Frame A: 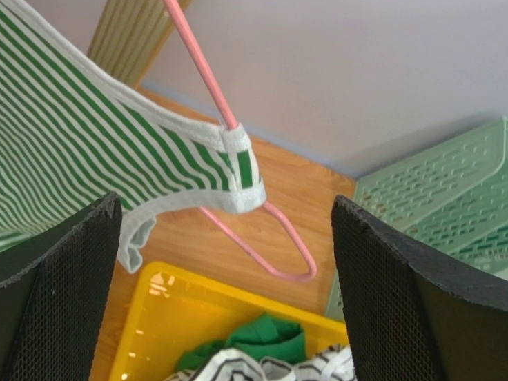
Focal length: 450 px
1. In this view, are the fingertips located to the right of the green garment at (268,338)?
no
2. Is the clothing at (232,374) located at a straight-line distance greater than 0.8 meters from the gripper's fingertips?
no
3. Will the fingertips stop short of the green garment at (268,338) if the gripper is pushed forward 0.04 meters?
yes
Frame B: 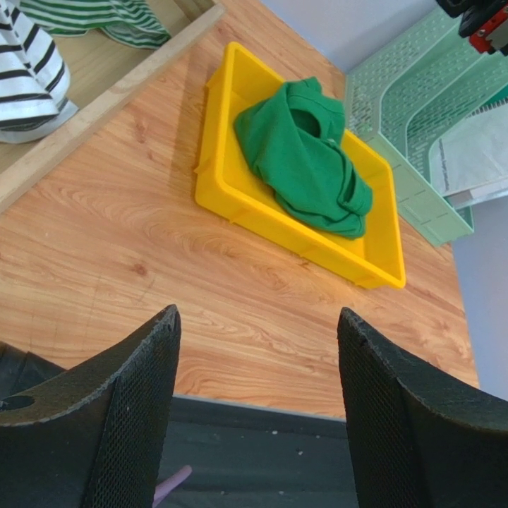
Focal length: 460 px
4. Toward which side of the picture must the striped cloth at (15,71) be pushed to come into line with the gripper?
right
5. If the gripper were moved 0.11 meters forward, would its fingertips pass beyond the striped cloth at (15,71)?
no
